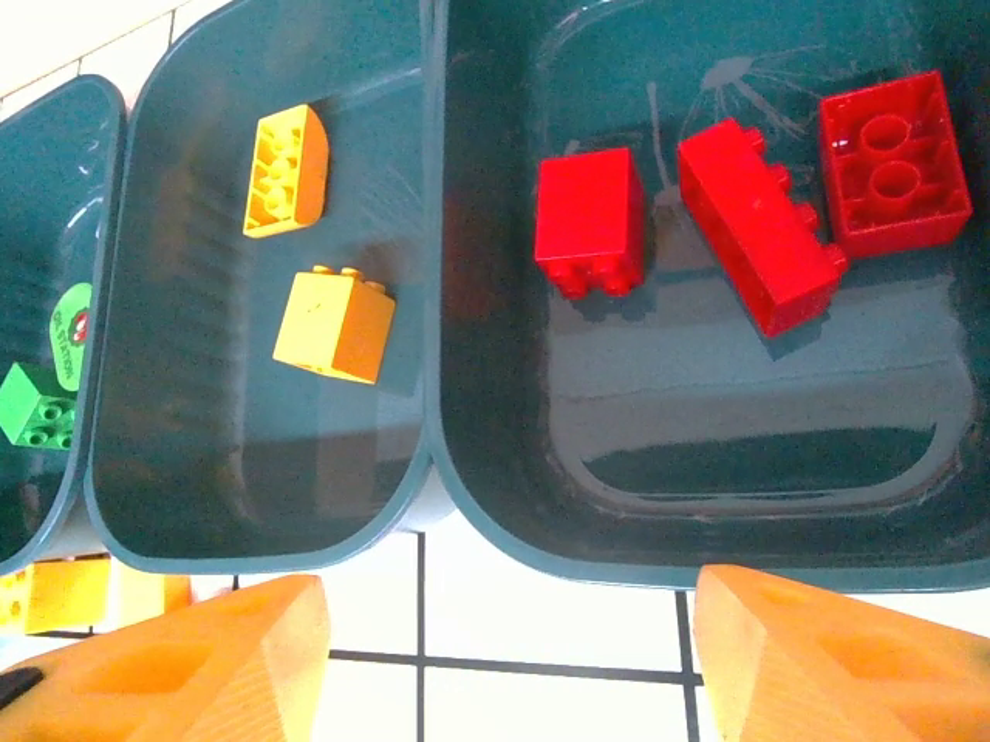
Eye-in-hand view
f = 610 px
Sideways, where's the yellow block at (290,163) compared to the fingertips, in cm? Answer: From here, 10.2 cm left.
Going 40 cm along the direction the fingers point: short of the yellow block at (290,163) still? Answer: no
Check the wrist cam and decide if the hand goes up or down to aim at the yellow block at (290,163). Answer: Up.
How much more must the gripper move forward for its fingers to be level with the small green brick, in cm? Answer: Approximately 21.0 cm.
Looking down from my wrist, is the small green brick off to my left? Answer: yes
